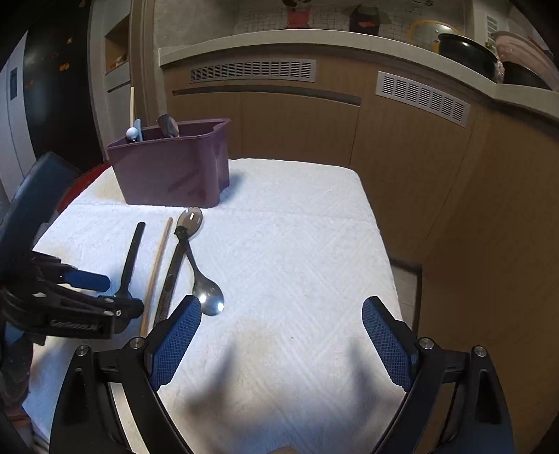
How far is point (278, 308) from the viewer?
187 mm

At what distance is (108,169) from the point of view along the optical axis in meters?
0.423

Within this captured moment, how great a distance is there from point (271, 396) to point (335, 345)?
0.226 ft

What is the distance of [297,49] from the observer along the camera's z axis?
532 mm

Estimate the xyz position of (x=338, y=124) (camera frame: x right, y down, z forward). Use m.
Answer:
(0.191, -0.335, 0.639)

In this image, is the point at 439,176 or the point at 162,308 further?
the point at 439,176

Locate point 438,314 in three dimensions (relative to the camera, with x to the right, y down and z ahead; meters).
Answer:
(0.506, 0.273, 0.515)

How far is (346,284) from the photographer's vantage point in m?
0.208

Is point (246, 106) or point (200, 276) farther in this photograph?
point (246, 106)

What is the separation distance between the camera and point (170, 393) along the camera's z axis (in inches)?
4.63

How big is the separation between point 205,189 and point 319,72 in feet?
1.869

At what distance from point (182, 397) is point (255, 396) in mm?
58

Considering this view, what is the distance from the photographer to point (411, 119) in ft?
1.669

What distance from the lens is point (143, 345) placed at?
2.46 inches

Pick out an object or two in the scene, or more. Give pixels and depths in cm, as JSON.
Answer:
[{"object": "steel spoon", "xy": [206, 293], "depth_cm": 19.2}]

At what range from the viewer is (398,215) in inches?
28.05

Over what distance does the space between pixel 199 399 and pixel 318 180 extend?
34.7 cm

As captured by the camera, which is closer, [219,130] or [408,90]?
[219,130]
